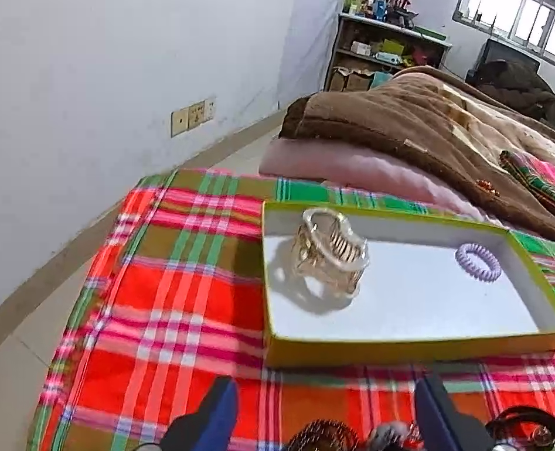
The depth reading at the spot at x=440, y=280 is 31 cm.
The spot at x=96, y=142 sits 89 cm from the camera.
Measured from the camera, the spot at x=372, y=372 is 23 cm away.
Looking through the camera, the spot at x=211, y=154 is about 146 cm away.
